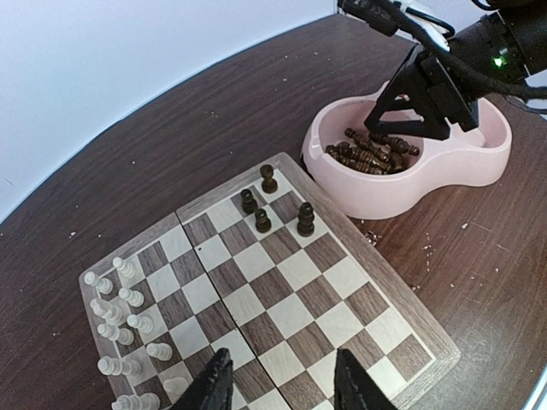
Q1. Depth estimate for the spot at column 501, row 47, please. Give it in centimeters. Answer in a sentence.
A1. The spot at column 501, row 47 sits 13.8 cm from the camera.

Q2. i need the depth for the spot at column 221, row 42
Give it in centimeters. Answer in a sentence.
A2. In this image, the depth of the spot at column 221, row 42 is roughly 51.7 cm.

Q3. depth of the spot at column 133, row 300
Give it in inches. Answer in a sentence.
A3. The spot at column 133, row 300 appears at a camera distance of 9.5 in.

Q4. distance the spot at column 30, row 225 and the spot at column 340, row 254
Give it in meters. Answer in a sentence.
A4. The spot at column 340, row 254 lies at a distance from the spot at column 30, row 225 of about 0.481 m.

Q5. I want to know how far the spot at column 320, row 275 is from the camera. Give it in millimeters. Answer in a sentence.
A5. In this image, the depth of the spot at column 320, row 275 is roughly 251 mm.

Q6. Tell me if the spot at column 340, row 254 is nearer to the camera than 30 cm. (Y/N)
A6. Y

